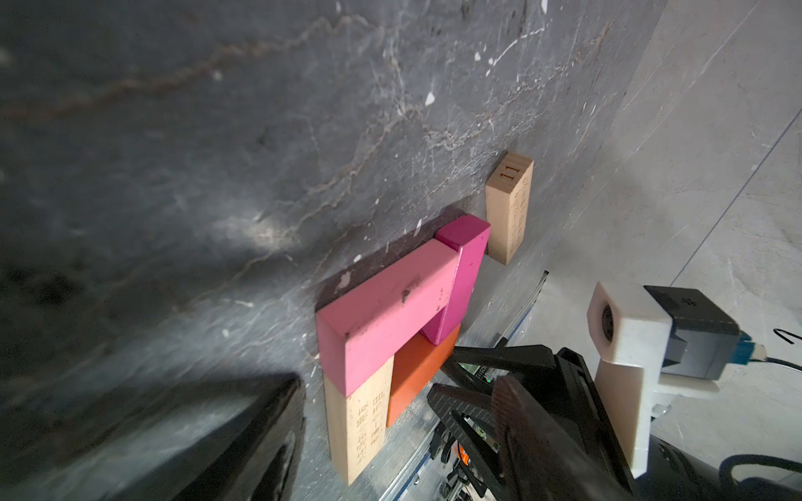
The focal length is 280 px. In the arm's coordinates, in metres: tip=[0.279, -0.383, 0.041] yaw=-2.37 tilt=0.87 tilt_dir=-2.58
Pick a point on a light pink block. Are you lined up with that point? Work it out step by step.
Light pink block: at (374, 319)
Where the gripper would land if it went straight down: (375, 374)
Offset right in the picture ~ 0.002 m
Offset up in the picture ~ 0.028 m
Picture right, in the arm's axes = (cos(yaw), sin(yaw)) = (cos(-2.37), sin(-2.37)) = (-0.717, -0.697)
Picture up, in the arm's axes = (-sin(yaw), cos(yaw)) = (0.697, -0.717)
Move = offset right * picture right + offset up * picture up = 0.002 * (-0.717, -0.697) + 0.028 * (0.697, -0.717) = (0.018, -0.021) m
New position = tip + move = (0.279, -0.383) + (0.018, -0.021) = (0.297, -0.404) m
Distance to move = sqrt(0.018**2 + (-0.021)**2) = 0.028 m
Lined up (within 0.02 m)? 0.028 >= 0.02, so no
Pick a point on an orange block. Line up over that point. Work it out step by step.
Orange block: at (421, 357)
Where the gripper would land if it went straight down: (375, 374)
Offset right in the picture ~ 0.033 m
Offset up in the picture ~ -0.032 m, ignoring height (the point only appears above the landing spot because of the viewpoint)
Picture right, in the arm's axes = (cos(yaw), sin(yaw)) = (cos(-2.37), sin(-2.37)) = (-0.717, -0.697)
Picture up, in the arm's axes = (-sin(yaw), cos(yaw)) = (0.697, -0.717)
Move = offset right * picture right + offset up * picture up = 0.033 * (-0.717, -0.697) + (-0.032) * (0.697, -0.717) = (-0.046, 0.000) m
New position = tip + move = (0.279, -0.383) + (-0.046, 0.000) = (0.233, -0.383) m
Distance to move = sqrt((-0.046)**2 + 0.000**2) = 0.046 m
Already lined up (within 0.02 m)? 0.046 >= 0.02, so no
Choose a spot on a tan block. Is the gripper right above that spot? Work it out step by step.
Tan block: at (508, 186)
Where the gripper would land if it went straight down: (375, 374)
Offset right in the picture ~ 0.096 m
Offset up in the picture ~ 0.035 m
Picture right, in the arm's axes = (cos(yaw), sin(yaw)) = (cos(-2.37), sin(-2.37)) = (-0.717, -0.697)
Picture up, in the arm's axes = (-sin(yaw), cos(yaw)) = (0.697, -0.717)
Move = offset right * picture right + offset up * picture up = 0.096 * (-0.717, -0.697) + 0.035 * (0.697, -0.717) = (-0.044, -0.092) m
New position = tip + move = (0.279, -0.383) + (-0.044, -0.092) = (0.235, -0.475) m
Distance to move = sqrt((-0.044)**2 + (-0.092)**2) = 0.102 m
Lined up (within 0.02 m)? 0.102 >= 0.02, so no
